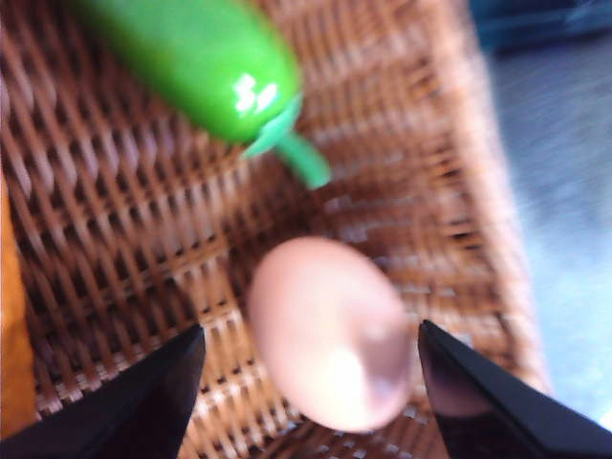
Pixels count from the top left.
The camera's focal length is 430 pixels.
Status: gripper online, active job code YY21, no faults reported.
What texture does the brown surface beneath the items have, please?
A woven, wicker-like texture
How far is the pinkish-brown egg near (330, 330) away from the basket near (116, 249)?
The distance is about 6.6 cm.
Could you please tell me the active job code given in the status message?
YY21
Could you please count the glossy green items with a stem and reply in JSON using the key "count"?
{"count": 1}
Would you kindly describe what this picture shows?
A close-up from a gripper camera shows a pinkish-brown egg-shaped object between two dark gripper fingers, with a shiny green pepper-like item nearby in a brown woven basket.
